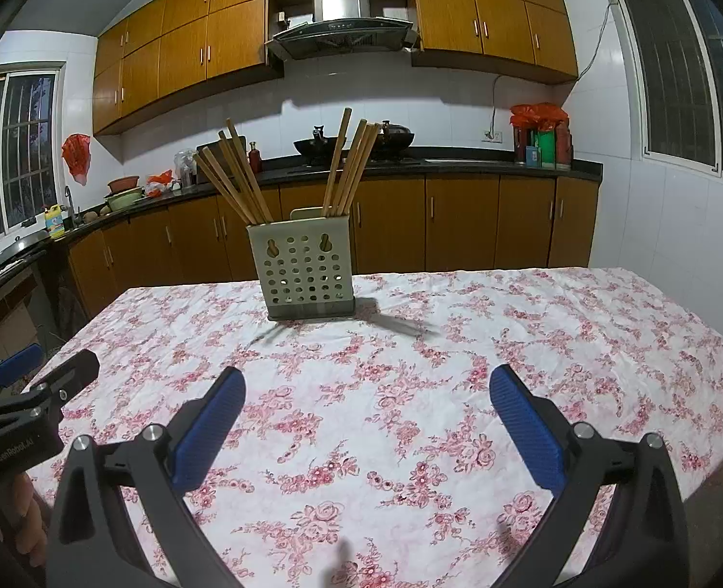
Q: Work out how far pixel (216, 211) is from the camera's viewpoint.
A: About 152.2 cm.
Q: Tell me: pixel (329, 484) or pixel (249, 229), which is nearer the camera?
A: Pixel (329, 484).
Q: What is the distance between the camera and pixel (494, 68)?
A: About 146.3 cm.
Q: Which has the lower depth value, pixel (460, 202) or pixel (197, 418)?
A: Pixel (197, 418).
Q: How far apart are pixel (460, 202) and pixel (219, 506) in real space, point to point?
A: About 160.4 cm.
